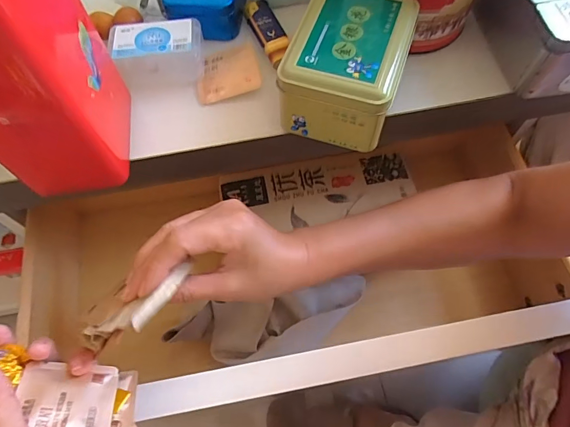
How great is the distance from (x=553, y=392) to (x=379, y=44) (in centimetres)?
33.8

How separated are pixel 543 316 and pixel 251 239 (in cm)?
23.7

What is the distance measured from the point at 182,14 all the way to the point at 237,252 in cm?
22.3

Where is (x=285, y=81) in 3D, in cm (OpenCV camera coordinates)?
(0.1, -9.1, 27.6)

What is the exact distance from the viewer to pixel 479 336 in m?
0.314

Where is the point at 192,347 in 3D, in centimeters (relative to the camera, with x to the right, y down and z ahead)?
(-10.5, 15.3, 46.3)

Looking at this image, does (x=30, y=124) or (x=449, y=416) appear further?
(x=449, y=416)

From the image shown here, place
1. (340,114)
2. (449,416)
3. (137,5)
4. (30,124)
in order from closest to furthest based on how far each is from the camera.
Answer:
(30,124) → (340,114) → (137,5) → (449,416)

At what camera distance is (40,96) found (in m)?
0.221

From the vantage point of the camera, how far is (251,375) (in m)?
0.309

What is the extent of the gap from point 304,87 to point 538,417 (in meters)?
0.362

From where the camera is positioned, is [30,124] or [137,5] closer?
[30,124]

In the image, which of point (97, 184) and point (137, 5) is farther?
point (137, 5)

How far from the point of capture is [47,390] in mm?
244

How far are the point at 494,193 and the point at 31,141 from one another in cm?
34.1

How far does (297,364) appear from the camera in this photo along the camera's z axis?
31.1 cm

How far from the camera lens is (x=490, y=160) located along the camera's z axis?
50.8cm

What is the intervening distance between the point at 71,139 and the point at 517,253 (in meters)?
0.355

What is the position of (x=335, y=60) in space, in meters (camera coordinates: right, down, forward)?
(0.035, -0.106, 0.277)

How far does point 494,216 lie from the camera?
32.8 cm

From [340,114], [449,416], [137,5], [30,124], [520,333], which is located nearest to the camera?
[30,124]

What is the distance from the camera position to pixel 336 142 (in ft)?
1.033

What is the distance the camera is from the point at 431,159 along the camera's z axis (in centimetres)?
53.1
